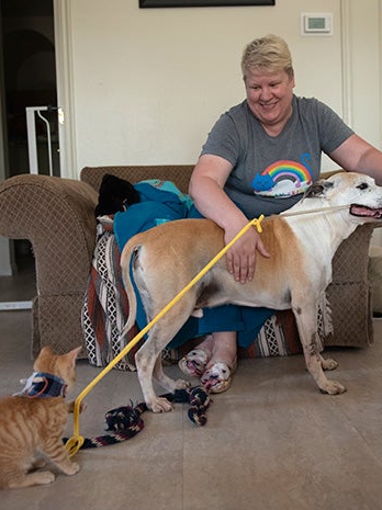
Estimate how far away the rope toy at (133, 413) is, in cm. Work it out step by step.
Endpoints: (84, 438), (207, 411)
True span ≈ 32.3 cm
Span in the image = √((207 − 84)² + (438 − 411)²) = 126 px
Focal length ≈ 530 px
Depth = focal length × true span ÷ span in the image = 530 × 32.3 ÷ 126 = 135.9 cm
